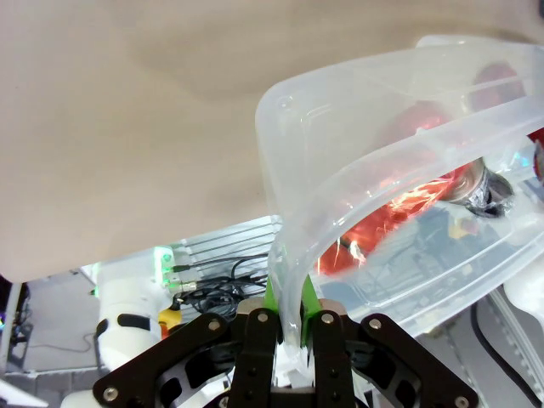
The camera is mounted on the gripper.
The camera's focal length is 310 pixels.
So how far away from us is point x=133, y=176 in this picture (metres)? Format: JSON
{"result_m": 0.323}

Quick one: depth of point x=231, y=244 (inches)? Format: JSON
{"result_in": 25.7}

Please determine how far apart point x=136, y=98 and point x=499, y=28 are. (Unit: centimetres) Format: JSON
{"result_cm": 47.5}

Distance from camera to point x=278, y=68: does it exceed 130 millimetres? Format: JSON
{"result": true}

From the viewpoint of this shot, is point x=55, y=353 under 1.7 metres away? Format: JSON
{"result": false}

